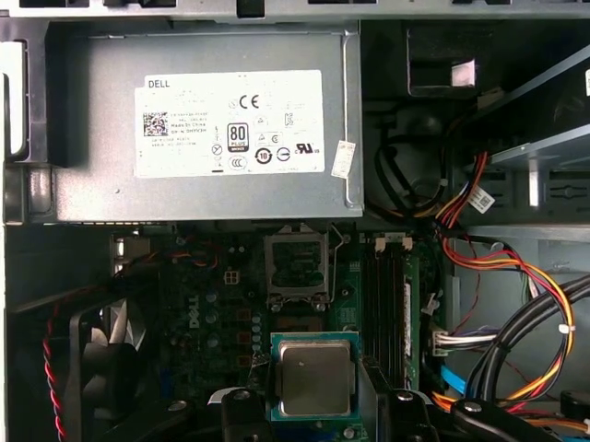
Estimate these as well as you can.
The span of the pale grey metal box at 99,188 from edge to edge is 8cm.
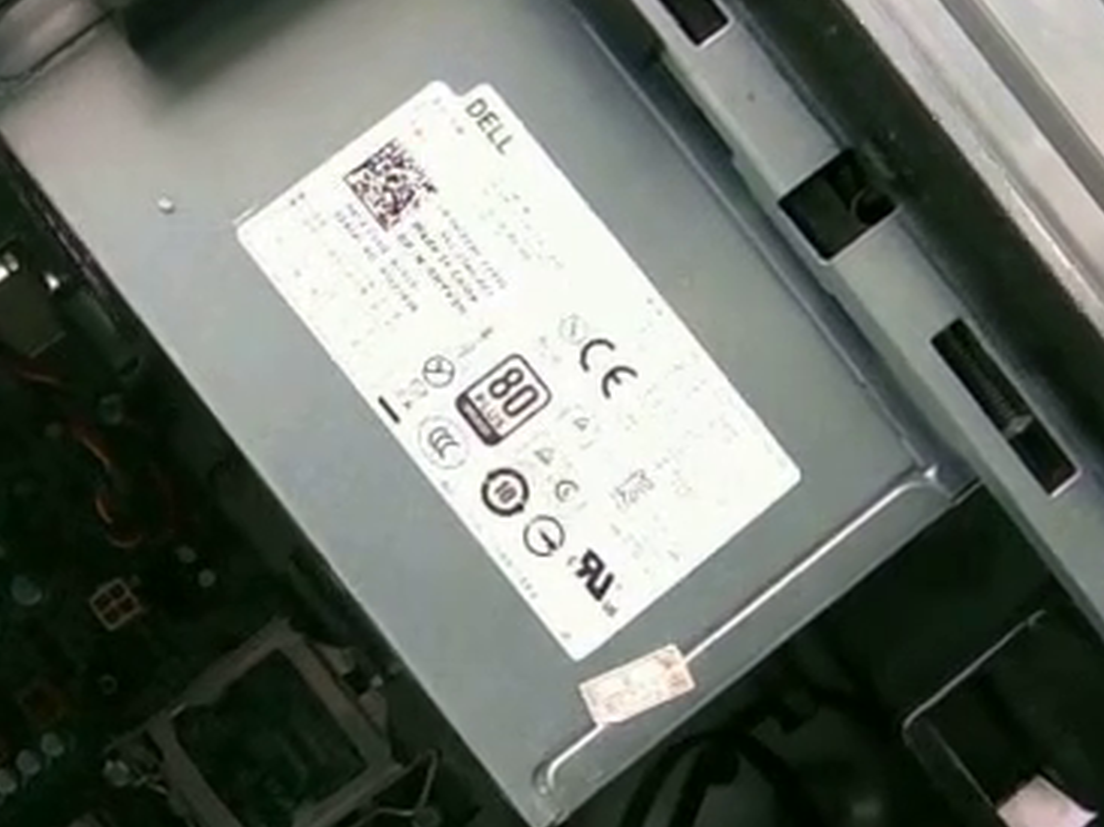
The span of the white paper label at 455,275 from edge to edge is 4cm.
